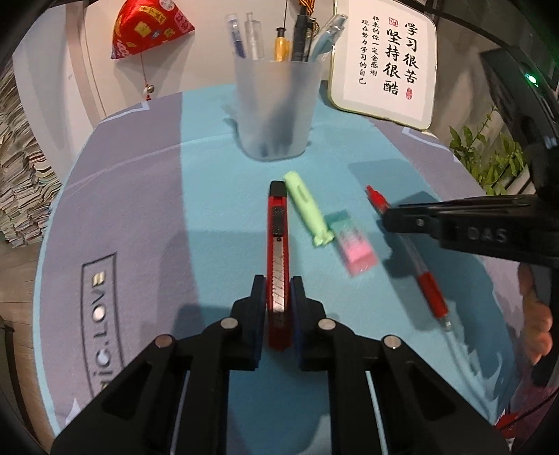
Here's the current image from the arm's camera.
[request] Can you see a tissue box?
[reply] No
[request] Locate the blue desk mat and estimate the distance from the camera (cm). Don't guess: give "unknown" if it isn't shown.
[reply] (x=139, y=209), 15.0 centimetres
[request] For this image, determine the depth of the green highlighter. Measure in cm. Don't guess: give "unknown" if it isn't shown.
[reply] 15.0 centimetres
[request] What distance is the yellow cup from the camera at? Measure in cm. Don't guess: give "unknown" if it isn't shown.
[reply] unknown
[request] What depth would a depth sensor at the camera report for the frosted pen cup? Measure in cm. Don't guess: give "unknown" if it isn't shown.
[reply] 14.9 centimetres
